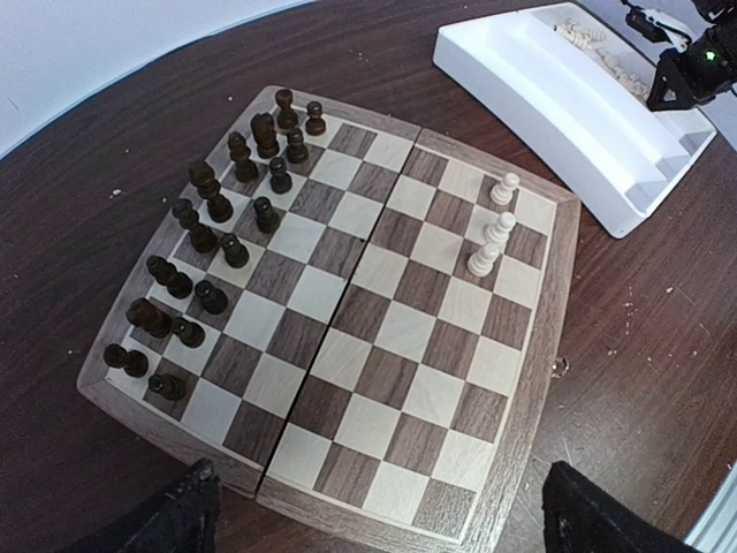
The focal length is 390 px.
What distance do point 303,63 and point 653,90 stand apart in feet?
1.364

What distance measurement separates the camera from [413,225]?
0.258 m

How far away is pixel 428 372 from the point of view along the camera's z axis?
224mm

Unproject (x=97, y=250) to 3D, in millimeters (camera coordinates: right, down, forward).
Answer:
(-231, -31, 259)

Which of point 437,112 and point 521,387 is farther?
point 437,112

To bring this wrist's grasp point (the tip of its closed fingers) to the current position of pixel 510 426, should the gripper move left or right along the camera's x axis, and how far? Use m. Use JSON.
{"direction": "right", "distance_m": 0.078}

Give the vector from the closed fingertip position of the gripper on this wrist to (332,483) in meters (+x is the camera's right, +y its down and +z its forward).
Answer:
(-0.028, 0.056, 0.104)

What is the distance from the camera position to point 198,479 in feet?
0.269

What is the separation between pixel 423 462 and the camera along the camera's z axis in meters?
0.205

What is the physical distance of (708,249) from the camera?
31.5cm

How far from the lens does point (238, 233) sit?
246 mm

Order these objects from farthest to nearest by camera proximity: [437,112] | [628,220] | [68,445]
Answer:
[437,112], [628,220], [68,445]

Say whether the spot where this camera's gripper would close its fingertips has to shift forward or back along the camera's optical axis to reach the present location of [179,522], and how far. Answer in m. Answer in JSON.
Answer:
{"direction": "back", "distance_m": 0.023}

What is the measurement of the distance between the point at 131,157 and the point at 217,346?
0.711 feet

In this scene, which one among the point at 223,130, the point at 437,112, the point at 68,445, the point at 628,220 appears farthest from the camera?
the point at 437,112

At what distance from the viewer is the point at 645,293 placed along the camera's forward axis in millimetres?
286

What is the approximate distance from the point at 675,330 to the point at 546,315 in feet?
0.514

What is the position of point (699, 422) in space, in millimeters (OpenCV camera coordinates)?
(281, 118, 247)

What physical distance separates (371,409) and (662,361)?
0.250m

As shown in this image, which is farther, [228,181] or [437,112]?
[437,112]

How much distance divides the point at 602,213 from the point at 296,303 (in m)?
0.264

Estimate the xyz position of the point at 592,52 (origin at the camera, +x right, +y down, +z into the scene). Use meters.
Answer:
(0.293, -0.324, 0.411)

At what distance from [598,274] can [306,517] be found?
280mm

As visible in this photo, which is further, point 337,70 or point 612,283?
point 337,70

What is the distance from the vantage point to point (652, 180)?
1.006 ft

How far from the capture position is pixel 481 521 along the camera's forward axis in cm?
19.4

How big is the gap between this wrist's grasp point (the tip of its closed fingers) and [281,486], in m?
0.128
